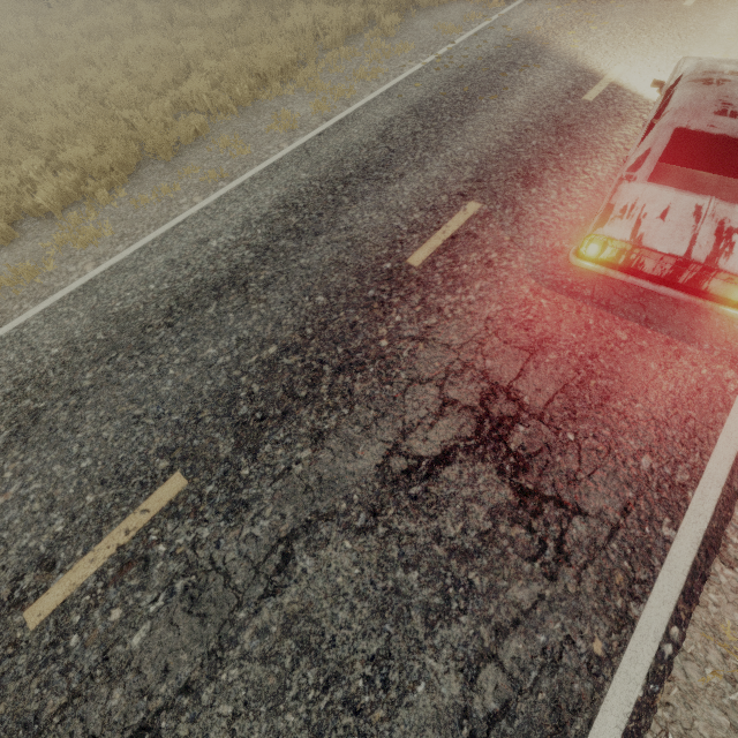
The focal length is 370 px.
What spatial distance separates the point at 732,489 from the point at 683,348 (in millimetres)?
1414

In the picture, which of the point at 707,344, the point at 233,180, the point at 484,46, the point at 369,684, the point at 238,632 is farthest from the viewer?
the point at 484,46

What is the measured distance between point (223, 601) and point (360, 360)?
2449 mm

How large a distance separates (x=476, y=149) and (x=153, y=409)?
597 centimetres

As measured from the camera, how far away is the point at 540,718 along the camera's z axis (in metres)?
2.49

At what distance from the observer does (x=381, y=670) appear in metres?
2.65

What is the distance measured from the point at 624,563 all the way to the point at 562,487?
0.68 metres

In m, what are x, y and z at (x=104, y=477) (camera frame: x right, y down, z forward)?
(-2.53, 1.04, 3.53)

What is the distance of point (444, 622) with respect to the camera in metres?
2.78

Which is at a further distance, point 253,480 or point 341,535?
point 253,480

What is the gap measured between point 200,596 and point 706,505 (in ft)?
13.9

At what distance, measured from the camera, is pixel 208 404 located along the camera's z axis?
3855 mm

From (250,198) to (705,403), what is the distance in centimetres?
636

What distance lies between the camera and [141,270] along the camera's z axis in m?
5.17

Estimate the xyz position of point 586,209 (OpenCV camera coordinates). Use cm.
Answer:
(293, -215, 498)

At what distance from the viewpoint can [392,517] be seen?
3160mm

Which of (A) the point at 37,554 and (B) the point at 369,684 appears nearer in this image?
(B) the point at 369,684

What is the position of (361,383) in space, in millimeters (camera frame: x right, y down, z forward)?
(-78, 150, 3842)

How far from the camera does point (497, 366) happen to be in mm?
3842

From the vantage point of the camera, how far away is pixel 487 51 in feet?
26.0

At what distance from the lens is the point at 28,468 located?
365 cm

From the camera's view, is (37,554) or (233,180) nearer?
(37,554)

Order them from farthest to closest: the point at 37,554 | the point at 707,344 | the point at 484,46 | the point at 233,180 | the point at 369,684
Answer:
the point at 484,46
the point at 233,180
the point at 707,344
the point at 37,554
the point at 369,684
